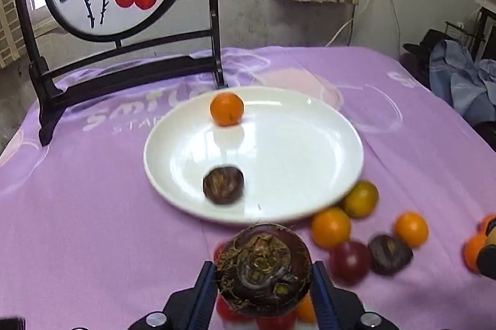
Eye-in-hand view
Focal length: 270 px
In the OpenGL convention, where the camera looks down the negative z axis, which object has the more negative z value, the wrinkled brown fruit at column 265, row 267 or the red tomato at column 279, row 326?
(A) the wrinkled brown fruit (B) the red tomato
(B)
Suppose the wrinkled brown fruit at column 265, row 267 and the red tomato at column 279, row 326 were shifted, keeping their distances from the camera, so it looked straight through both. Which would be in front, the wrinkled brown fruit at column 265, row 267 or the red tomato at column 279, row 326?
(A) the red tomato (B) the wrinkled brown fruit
(B)
